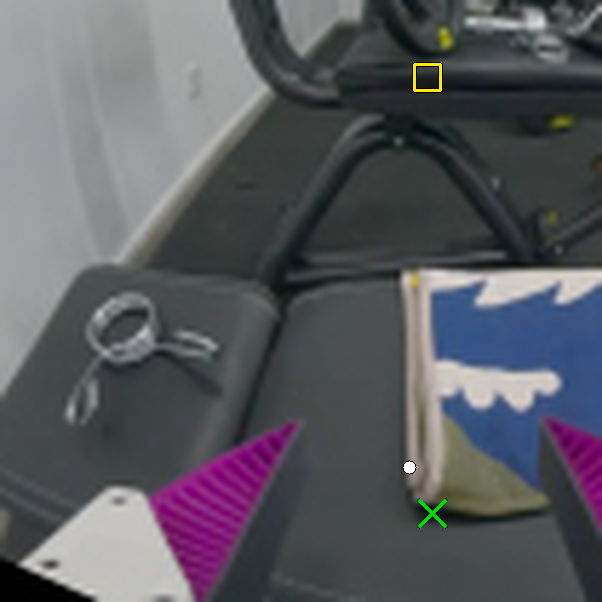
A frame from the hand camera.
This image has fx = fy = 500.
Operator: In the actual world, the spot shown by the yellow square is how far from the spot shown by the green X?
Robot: 0.586 metres
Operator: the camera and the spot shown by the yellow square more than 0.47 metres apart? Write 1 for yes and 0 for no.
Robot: 1
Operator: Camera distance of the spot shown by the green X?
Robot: 0.250 metres
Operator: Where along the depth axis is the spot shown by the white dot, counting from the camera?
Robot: 0.273 metres
